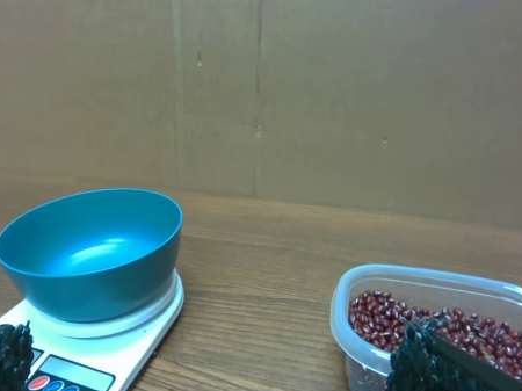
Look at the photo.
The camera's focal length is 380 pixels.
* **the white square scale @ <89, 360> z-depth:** 307 millimeters
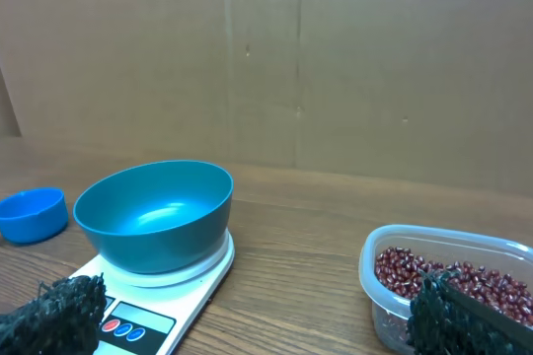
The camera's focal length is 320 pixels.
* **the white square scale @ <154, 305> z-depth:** 308 millimeters
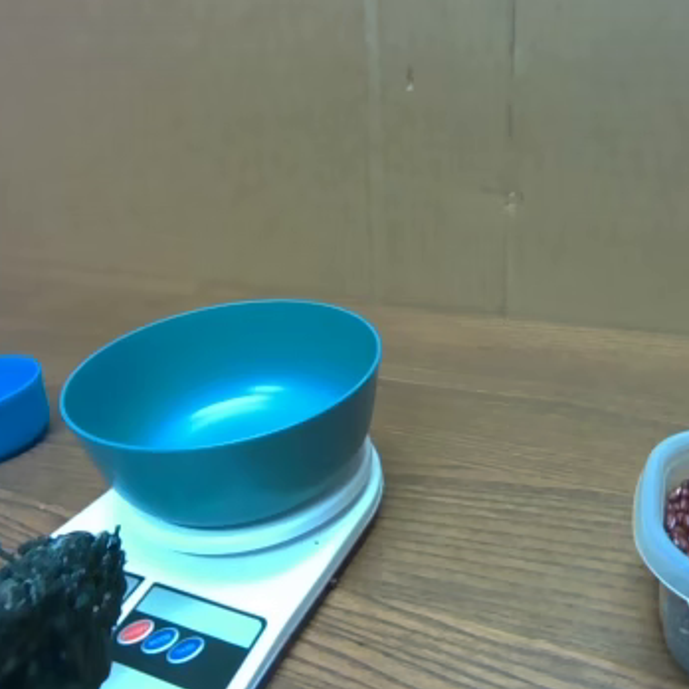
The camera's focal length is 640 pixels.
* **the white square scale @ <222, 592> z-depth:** 307 millimeters
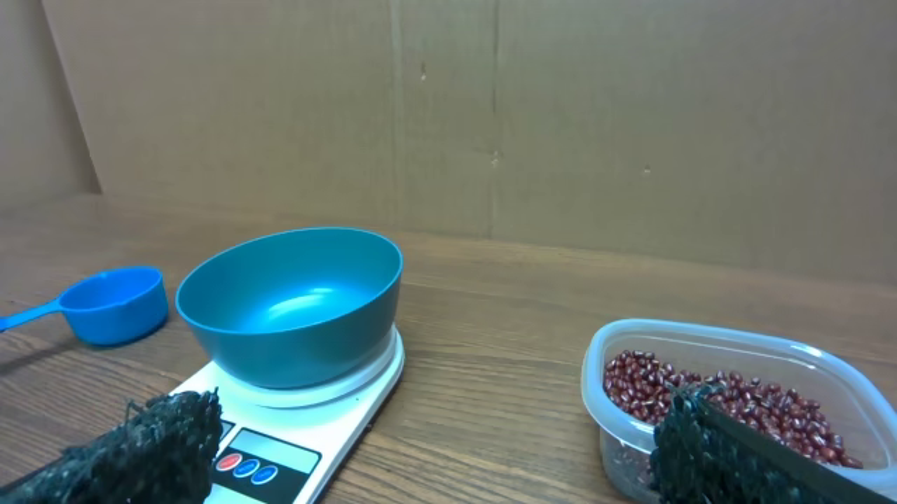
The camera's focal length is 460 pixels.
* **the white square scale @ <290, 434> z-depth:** 307 millimeters
